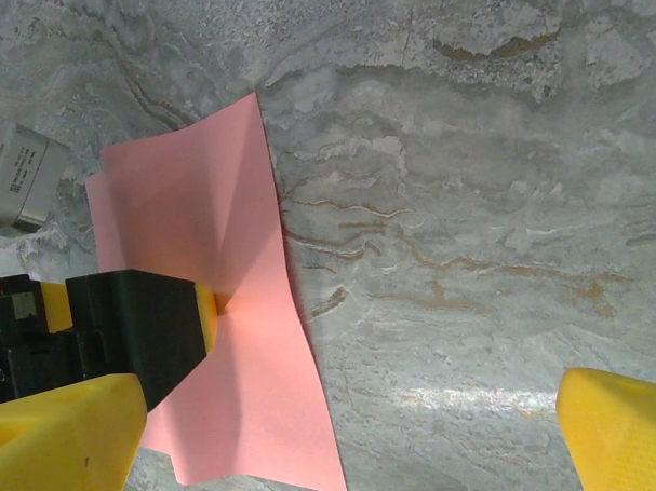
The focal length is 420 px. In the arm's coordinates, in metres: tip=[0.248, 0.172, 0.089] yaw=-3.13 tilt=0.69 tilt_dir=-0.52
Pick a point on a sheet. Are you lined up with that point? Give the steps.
Sheet: at (206, 212)
Where the gripper would land, going straight down: (468, 308)
Offset right in the image: about -0.142 m
Offset up in the image: about 0.034 m
Image right, in the arm's axes = (cos(yaw), sin(yaw)) = (cos(-3.13), sin(-3.13)) = (-1.000, -0.012)
Image up, in the arm's axes = (-sin(yaw), cos(yaw)) = (0.012, -1.000)
Move = offset right * image right + offset up * image up = -0.142 * (-1.000, -0.012) + 0.034 * (0.012, -1.000) = (0.142, -0.032) m
Goal = tip + move = (0.248, 0.172) + (0.142, -0.032) = (0.390, 0.140) m
Length of the move = sqrt(0.142^2 + (-0.032)^2) = 0.146 m
Lined up (within 0.02 m)? 0.146 >= 0.02, so no
